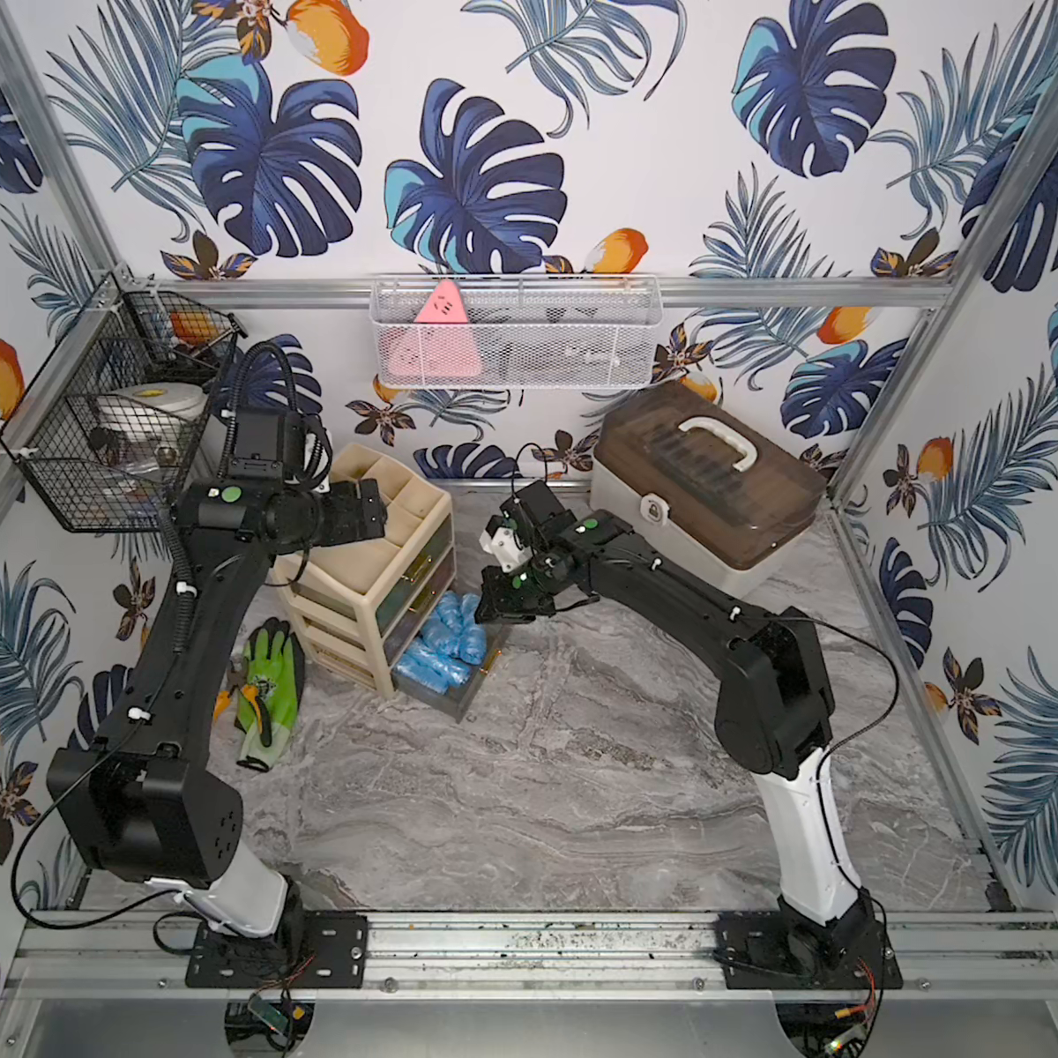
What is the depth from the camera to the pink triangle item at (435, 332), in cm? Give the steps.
True span ≈ 11.9 cm
Edge pixels: (435, 288), (435, 377)
Span in the image = 377 − 288 = 89 px
Focal length ≈ 660 px
Depth = focal length × true span ÷ span in the image = 660 × 11.9 ÷ 89 = 88.2 cm
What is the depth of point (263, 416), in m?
0.592
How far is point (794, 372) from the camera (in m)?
1.095
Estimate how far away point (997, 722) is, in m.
0.884
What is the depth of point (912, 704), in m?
0.989
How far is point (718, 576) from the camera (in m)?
0.968
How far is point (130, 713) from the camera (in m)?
0.442
